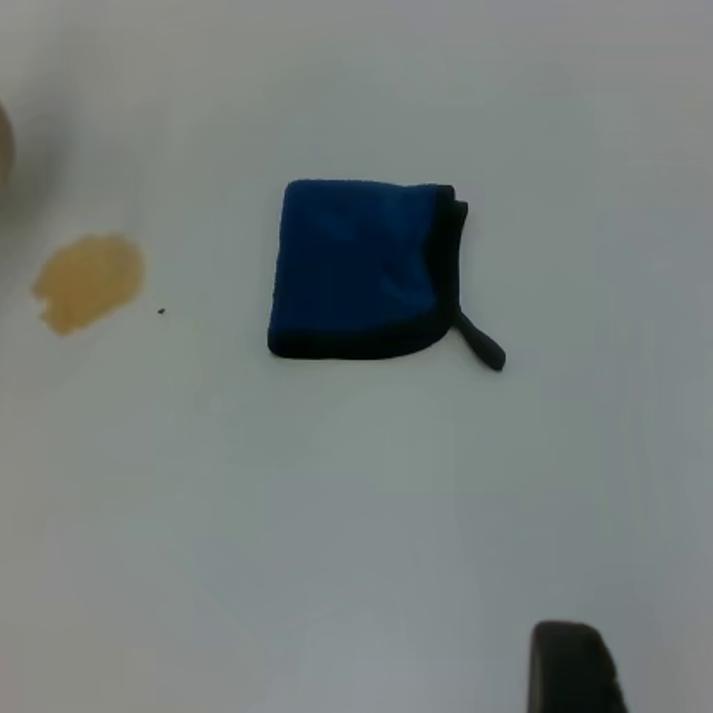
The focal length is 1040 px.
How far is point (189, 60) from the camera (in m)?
0.704
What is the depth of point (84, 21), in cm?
72.9
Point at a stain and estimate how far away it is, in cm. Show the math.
Position in the image: (91, 276)
Edges: (47, 300), (141, 254)
Span in the image = sqrt((141 - 47)**2 + (300 - 254)**2) = 105 px
Real span ~ 6.0 cm
Distance from the camera = focal length * real span / span in the image = 1040 * 6.0 / 105 = 59.4 cm
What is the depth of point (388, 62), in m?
0.695
